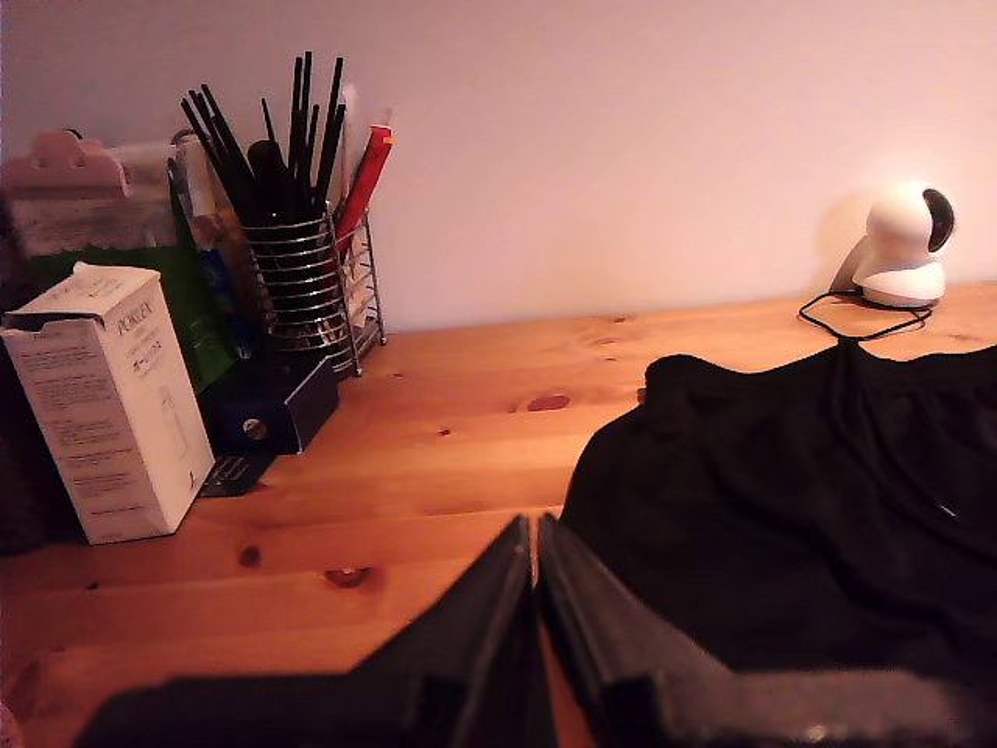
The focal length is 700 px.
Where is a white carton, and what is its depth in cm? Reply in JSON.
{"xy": [109, 405], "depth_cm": 41.7}
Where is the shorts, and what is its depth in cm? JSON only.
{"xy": [810, 499], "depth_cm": 40.9}
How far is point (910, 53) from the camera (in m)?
0.687
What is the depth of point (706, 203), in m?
0.746
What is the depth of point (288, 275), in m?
0.619
